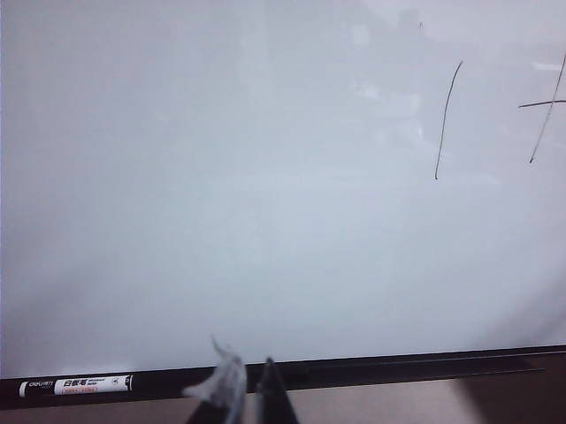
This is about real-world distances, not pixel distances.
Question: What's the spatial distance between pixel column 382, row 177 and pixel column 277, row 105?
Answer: 12.3 centimeters.

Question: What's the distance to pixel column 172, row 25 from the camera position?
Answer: 31.3 centimeters.

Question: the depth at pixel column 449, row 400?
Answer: 44.5 centimeters.

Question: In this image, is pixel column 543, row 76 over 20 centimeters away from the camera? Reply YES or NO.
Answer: YES.

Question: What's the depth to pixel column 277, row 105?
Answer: 34.6 centimeters.

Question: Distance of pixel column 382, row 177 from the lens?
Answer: 38.8 centimeters.

